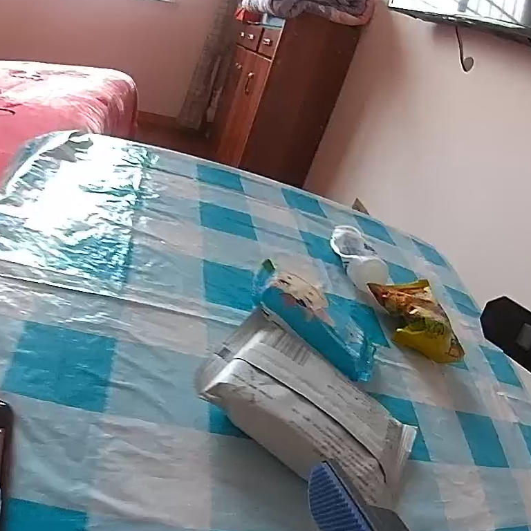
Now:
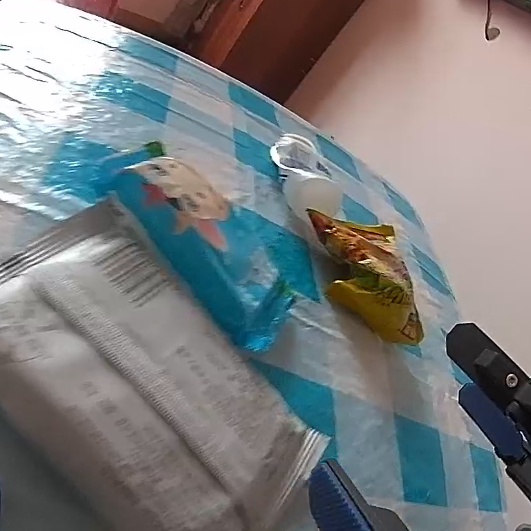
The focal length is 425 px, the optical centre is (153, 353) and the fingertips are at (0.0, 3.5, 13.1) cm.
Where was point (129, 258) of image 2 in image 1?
[287, 341]
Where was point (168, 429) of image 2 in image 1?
[336, 425]
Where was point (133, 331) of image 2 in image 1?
[304, 379]
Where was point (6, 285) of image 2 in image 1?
[230, 365]
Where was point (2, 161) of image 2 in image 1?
[176, 287]
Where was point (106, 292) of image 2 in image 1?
[284, 361]
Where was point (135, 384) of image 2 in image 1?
[315, 405]
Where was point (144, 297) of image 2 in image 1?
[302, 361]
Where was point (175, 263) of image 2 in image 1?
[308, 339]
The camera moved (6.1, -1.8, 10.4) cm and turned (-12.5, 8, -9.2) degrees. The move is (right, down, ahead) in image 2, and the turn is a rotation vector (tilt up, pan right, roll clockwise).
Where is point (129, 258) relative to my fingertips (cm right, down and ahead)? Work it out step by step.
Same point in image 1: (287, 341)
Lens distortion: too large to triangulate
Depth: about 15.3 cm
Right of the camera = (x - centre x) * depth / focal length = (129 - 153) * 15.3 / 425 = -0.9 cm
Down from the camera = (y - centre y) * depth / focal length = (258 - 353) * 15.3 / 425 = -3.4 cm
Offset = (right, down, depth) - fingertips = (-0.9, -3.4, 15.3) - (0.0, 3.5, 13.1) = (-0.9, -6.9, 2.2) cm
Between the fingers? no
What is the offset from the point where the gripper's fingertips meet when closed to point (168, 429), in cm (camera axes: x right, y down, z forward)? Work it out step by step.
Same point in image 1: (336, 425)
Lens distortion: too large to triangulate
Depth: about 12.7 cm
Right of the camera = (x - centre x) * depth / focal length = (168 - 153) * 12.7 / 425 = 0.4 cm
Down from the camera = (y - centre y) * depth / focal length = (429 - 353) * 12.7 / 425 = 2.3 cm
Offset = (right, down, depth) - fingertips = (0.4, 2.3, 12.7) - (0.0, 3.5, 13.1) = (0.4, -1.2, -0.4) cm
Between the fingers? maybe
